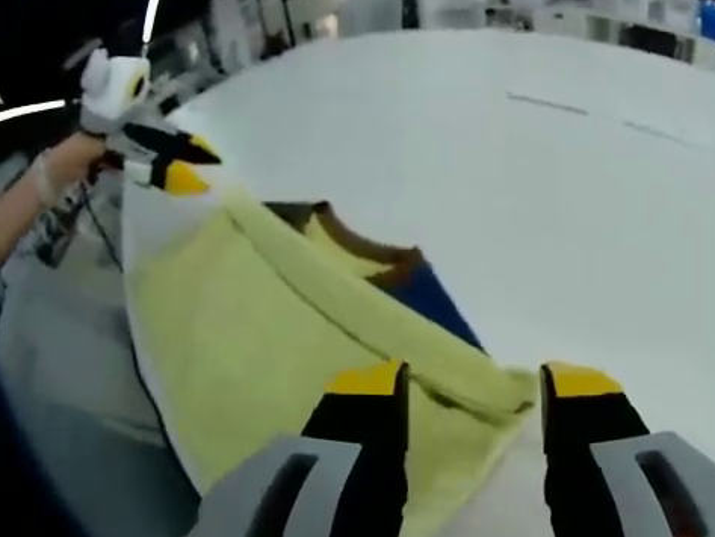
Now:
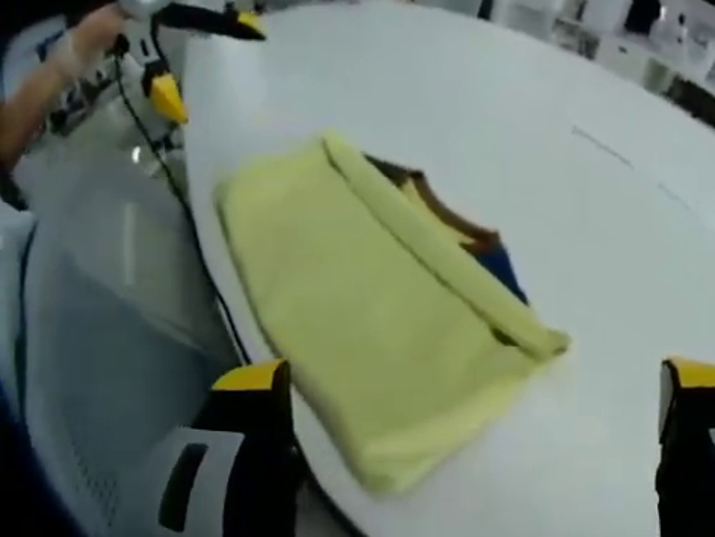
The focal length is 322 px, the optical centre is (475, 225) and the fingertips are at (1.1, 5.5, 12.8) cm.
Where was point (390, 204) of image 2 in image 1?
[288, 253]
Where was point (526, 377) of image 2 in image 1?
[488, 452]
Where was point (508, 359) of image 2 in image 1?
[456, 428]
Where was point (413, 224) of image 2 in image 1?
[312, 270]
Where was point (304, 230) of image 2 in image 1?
[208, 308]
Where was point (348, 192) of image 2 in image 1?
[249, 252]
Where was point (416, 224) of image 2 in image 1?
[315, 268]
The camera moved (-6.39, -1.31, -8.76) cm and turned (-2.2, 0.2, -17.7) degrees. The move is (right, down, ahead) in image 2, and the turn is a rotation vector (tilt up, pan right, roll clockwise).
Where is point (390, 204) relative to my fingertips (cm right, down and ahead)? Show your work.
In image 1: (288, 253)
Lens distortion: too large to triangulate
Depth ≈ 31.1 cm
Right of the camera ≈ -8.5 cm
Down from the camera ≈ -2.0 cm
Offset = (right, down, depth) − fingertips = (-8.5, -2.0, 31.1) − (1.1, 5.5, 12.8) = (-9.6, -7.5, 18.3) cm
Between the fingers? no
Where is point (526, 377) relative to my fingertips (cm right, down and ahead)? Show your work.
In image 1: (488, 452)
Lens distortion: too large to triangulate
Depth ≈ 21.7 cm
Right of the camera ≈ 3.8 cm
Down from the camera ≈ 11.2 cm
Offset = (right, down, depth) − fingertips = (3.8, 11.2, 21.7) − (1.1, 5.5, 12.8) = (2.7, 5.7, 8.9) cm
Between the fingers? no
